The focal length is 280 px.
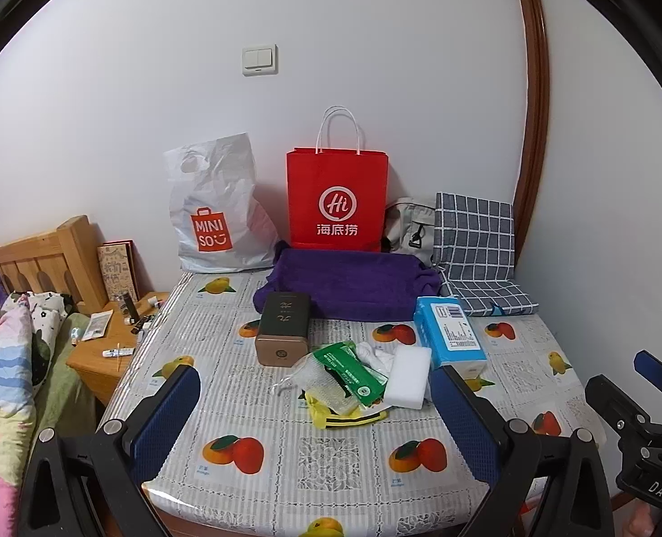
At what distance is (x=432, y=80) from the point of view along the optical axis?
0.577m

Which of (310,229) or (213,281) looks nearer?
(213,281)

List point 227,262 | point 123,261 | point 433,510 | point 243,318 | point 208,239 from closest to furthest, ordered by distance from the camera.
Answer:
point 433,510, point 243,318, point 208,239, point 227,262, point 123,261

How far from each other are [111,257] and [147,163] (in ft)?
1.156

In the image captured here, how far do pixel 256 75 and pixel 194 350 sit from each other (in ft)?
2.125

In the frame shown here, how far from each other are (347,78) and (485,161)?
0.454m

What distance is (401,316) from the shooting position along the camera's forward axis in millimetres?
516

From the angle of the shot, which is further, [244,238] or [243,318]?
[244,238]

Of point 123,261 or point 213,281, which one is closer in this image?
point 213,281

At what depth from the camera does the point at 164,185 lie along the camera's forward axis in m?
0.674

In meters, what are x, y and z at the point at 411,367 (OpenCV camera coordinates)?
(0.103, 0.123, 0.324)

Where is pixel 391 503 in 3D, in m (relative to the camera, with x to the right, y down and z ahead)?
(0.078, 0.275, 0.234)

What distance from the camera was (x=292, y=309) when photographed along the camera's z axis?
0.445 m

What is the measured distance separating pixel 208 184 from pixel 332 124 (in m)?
0.345

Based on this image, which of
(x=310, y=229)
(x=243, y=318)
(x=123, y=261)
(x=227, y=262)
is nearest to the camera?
(x=243, y=318)

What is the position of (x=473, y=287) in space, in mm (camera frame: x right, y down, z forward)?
(349, 41, 614)

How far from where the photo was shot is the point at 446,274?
2.090 feet

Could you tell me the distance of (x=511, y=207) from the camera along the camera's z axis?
628mm

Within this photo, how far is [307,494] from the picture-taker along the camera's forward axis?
0.244 metres

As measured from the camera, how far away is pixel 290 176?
0.588 meters

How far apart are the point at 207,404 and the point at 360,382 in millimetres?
224

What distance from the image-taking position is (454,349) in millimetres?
387

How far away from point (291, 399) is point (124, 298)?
63.3cm
